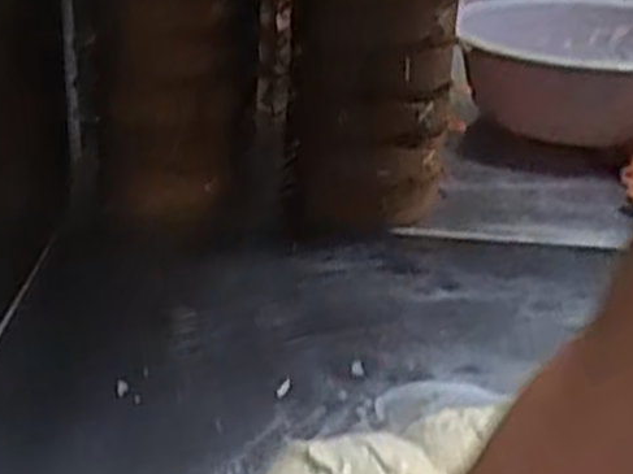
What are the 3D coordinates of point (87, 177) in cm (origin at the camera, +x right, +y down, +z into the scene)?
(-29.2, -7.7, 127.8)

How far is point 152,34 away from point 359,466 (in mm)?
565

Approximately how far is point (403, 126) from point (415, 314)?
26.1 centimetres

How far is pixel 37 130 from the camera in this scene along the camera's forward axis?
113.7 centimetres

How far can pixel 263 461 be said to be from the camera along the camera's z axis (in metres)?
0.767

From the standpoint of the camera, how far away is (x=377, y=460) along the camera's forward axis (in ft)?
2.082

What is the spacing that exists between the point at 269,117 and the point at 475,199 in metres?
0.348

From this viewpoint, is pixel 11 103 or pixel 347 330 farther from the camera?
pixel 11 103

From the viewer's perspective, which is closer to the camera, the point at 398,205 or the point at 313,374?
the point at 313,374

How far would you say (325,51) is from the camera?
1131 mm

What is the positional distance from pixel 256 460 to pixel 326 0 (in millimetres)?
540

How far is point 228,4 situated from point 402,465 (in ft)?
1.904

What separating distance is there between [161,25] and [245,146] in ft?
1.536

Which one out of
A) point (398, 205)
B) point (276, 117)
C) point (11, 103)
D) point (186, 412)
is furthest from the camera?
point (276, 117)

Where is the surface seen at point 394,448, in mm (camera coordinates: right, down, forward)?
(48, 132, 645)

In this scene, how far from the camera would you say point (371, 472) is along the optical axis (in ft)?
2.057

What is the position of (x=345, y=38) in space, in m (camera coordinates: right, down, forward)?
(0.031, -0.217, 1.117)

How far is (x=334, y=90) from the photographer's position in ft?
3.766

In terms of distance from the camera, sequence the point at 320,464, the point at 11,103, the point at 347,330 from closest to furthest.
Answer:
the point at 320,464
the point at 347,330
the point at 11,103

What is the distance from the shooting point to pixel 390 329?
95.3cm

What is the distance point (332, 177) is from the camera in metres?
1.174

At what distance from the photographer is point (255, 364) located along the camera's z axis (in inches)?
34.86

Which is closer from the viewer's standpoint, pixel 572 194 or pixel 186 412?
pixel 186 412
